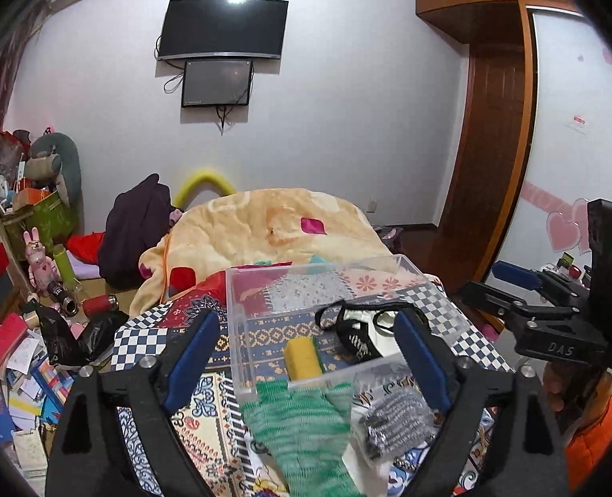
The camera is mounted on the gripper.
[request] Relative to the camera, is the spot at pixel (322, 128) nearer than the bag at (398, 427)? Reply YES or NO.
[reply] NO.
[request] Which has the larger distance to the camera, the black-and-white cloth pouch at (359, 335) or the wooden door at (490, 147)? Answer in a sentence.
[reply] Given the black-and-white cloth pouch at (359, 335) and the wooden door at (490, 147), the farther one from the lens is the wooden door.
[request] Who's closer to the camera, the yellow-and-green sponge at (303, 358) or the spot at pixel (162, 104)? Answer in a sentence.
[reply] In the comparison between the yellow-and-green sponge at (303, 358) and the spot at pixel (162, 104), the closer to the camera is the yellow-and-green sponge at (303, 358).
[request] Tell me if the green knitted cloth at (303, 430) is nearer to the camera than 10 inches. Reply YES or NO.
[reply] YES.
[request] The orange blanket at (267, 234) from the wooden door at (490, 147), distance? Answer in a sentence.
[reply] The Euclidean distance from the orange blanket at (267, 234) to the wooden door at (490, 147) measures 78.6 inches.
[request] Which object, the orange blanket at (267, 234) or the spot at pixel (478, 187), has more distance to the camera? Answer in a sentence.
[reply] Of the pair the orange blanket at (267, 234) and the spot at pixel (478, 187), the one farther out is the spot at pixel (478, 187).
